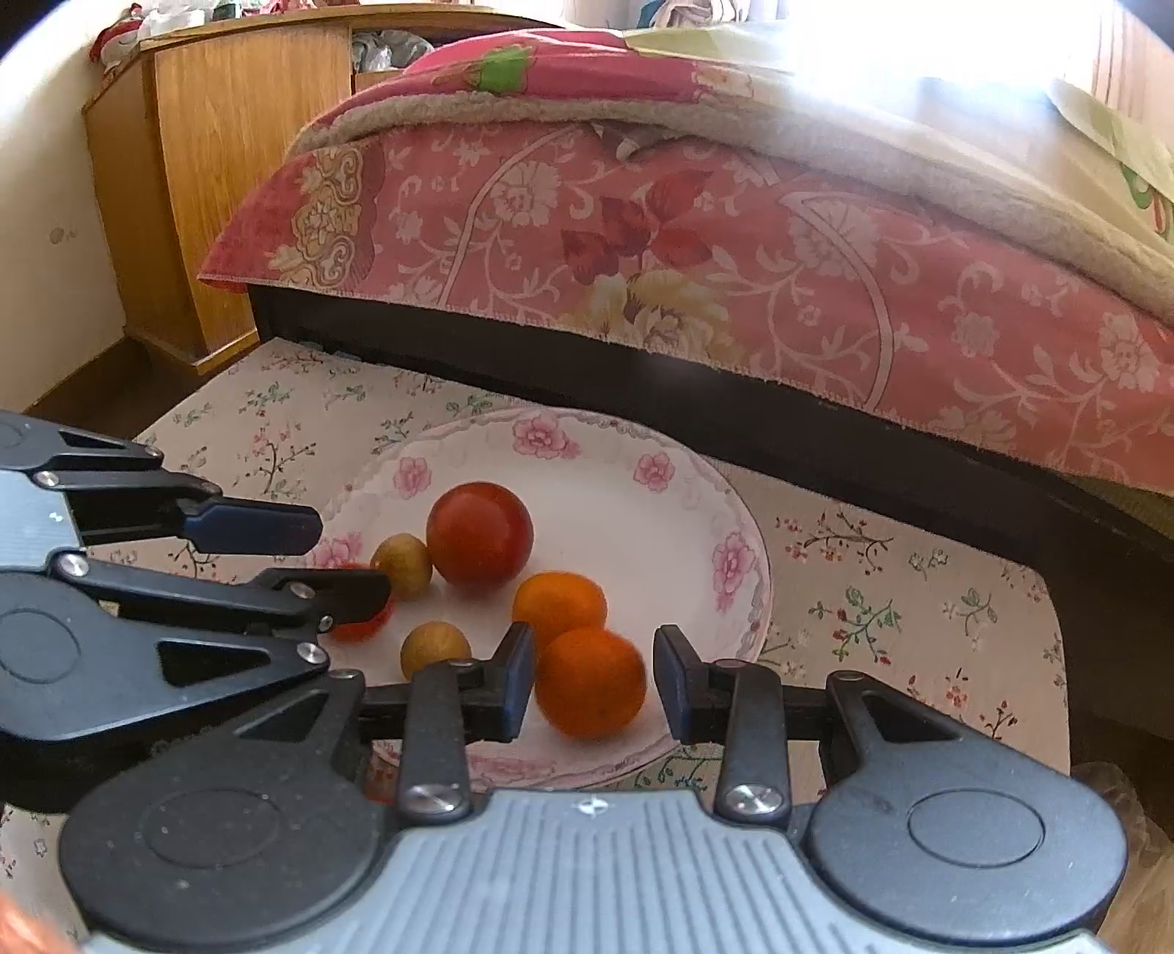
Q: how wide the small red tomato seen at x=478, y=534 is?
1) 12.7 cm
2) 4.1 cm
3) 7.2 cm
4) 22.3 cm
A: 2
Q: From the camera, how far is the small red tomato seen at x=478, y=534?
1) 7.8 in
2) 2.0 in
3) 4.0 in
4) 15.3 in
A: 1
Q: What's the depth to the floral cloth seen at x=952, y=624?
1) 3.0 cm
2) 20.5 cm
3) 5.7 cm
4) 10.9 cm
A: 2
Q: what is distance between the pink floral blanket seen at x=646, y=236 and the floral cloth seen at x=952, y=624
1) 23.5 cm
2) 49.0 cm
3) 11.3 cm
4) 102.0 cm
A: 1
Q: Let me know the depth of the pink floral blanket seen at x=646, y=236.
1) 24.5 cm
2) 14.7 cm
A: 1
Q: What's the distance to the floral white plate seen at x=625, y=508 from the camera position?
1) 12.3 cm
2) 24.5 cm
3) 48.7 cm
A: 2
